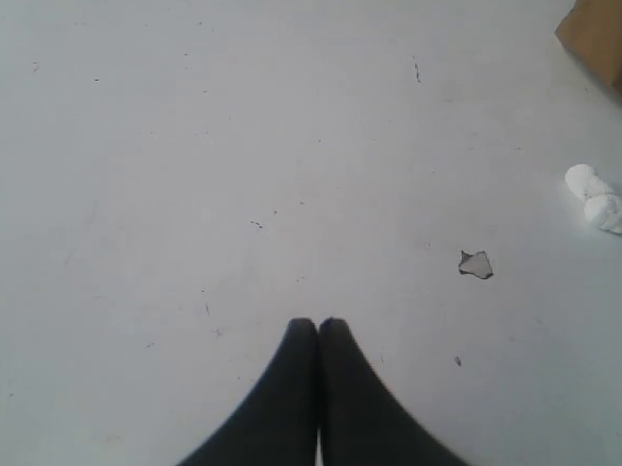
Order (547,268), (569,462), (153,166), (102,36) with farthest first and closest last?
(102,36), (153,166), (547,268), (569,462)

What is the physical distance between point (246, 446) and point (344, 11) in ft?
1.76

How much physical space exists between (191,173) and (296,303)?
0.13 m

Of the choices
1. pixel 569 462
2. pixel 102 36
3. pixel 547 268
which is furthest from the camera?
pixel 102 36

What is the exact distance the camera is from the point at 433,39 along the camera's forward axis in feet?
1.67

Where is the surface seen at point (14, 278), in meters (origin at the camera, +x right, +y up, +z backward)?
(-0.173, -0.026, -0.309)

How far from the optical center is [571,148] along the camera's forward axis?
0.41m

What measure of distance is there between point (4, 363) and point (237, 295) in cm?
12.3

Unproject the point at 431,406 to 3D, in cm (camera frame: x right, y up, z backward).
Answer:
(6.1, -8.8, -26.9)

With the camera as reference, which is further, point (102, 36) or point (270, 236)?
point (102, 36)

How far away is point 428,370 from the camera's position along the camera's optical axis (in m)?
0.28

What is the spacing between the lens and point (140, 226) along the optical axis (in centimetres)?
33.7

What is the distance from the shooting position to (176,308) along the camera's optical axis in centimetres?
29.9

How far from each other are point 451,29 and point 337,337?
19.50 inches

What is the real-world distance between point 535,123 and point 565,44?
133 millimetres

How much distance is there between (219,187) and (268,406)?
293 mm

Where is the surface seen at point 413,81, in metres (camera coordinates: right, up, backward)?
(0.091, 0.135, -0.461)

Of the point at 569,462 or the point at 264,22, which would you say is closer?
the point at 569,462

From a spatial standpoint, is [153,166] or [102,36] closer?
[153,166]

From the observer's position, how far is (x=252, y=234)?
1.107 ft

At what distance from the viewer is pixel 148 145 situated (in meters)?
0.39

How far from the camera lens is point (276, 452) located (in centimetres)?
6.9

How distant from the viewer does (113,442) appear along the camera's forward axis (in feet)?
0.83
